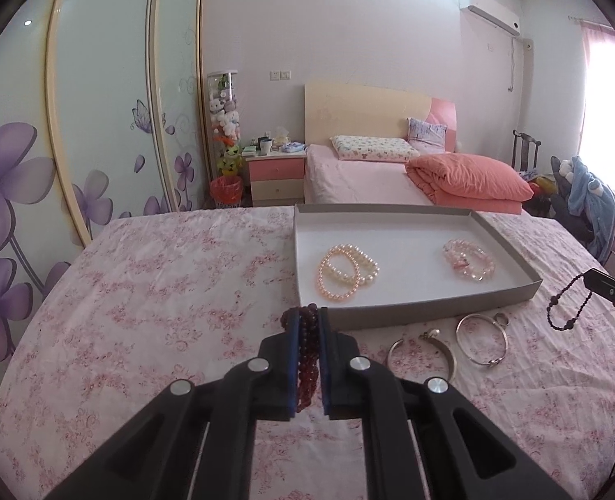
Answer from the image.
Say the depth of the wooden headboard located at (366, 108).

Close to 6.2 feet.

Say the depth of the made bed located at (362, 183).

Close to 4.5 feet.

Say the depth of the pink nightstand located at (275, 178).

Close to 6.3 feet.

Say the depth of the surface at (347, 163).

Close to 5.5 feet.

Say the depth of the surface at (353, 115).

Close to 6.3 feet.

Say the depth of the surface at (168, 81).

Close to 3.8 feet.

